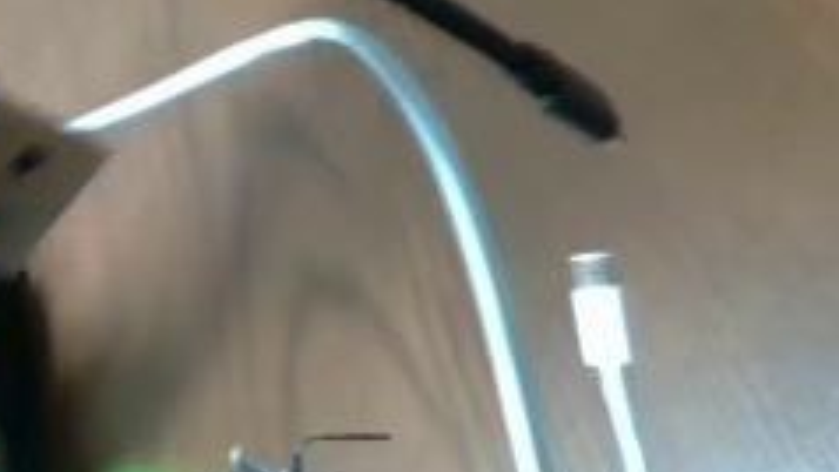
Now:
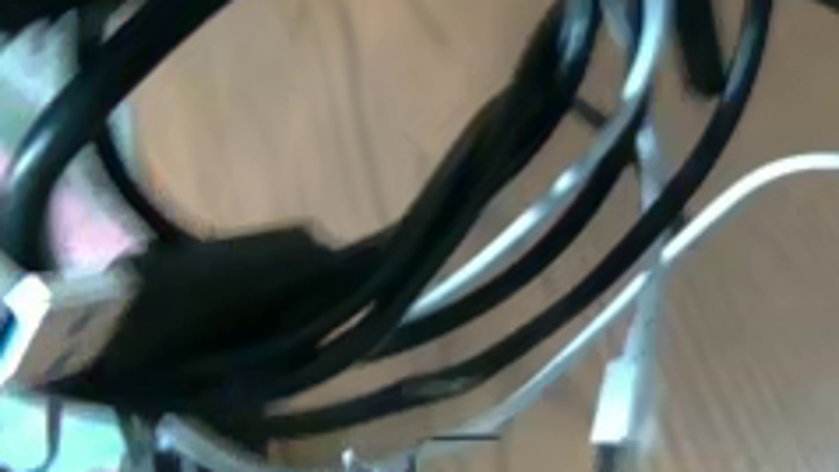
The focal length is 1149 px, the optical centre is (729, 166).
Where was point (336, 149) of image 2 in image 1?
[148, 65]
